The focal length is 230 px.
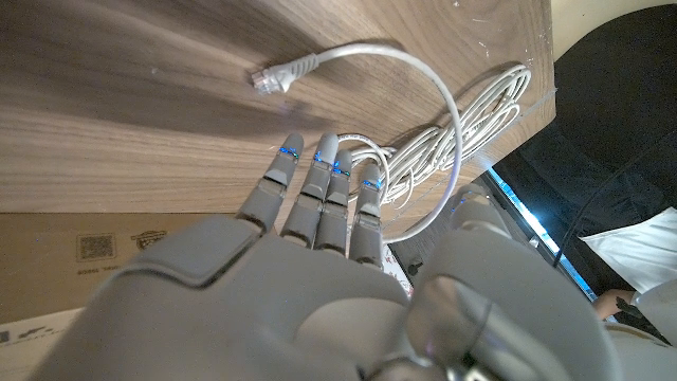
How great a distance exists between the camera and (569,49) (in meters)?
1.43

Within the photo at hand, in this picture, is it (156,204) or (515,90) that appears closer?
(156,204)

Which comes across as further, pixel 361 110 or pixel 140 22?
pixel 361 110

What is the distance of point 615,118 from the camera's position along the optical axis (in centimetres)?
126.9

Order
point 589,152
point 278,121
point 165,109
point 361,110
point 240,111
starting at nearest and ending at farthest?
point 165,109, point 240,111, point 278,121, point 361,110, point 589,152

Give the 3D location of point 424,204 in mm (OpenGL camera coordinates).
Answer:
(227, -15, -651)

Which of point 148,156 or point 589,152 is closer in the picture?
point 148,156

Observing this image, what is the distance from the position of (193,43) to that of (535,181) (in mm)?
1987

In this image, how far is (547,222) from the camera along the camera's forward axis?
1.51 meters

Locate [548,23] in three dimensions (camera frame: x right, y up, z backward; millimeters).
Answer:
(221, 174, -252)

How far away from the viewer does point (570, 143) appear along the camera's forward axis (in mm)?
1389

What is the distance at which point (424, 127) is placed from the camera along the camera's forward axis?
1.005ft

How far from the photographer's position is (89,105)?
0.399 feet

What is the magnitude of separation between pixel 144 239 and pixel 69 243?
0.126 feet

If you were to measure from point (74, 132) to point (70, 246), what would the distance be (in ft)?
0.25

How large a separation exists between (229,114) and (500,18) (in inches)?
9.73

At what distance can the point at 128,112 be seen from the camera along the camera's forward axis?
0.13 metres

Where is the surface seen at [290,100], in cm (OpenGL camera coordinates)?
(-3.9, 6.8, -17.6)

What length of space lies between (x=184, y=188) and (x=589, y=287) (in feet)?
6.59

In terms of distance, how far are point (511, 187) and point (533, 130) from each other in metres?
1.30

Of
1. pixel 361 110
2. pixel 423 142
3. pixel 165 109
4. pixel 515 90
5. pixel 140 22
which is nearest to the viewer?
pixel 140 22

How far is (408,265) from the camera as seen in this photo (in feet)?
6.70

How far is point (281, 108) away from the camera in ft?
0.59
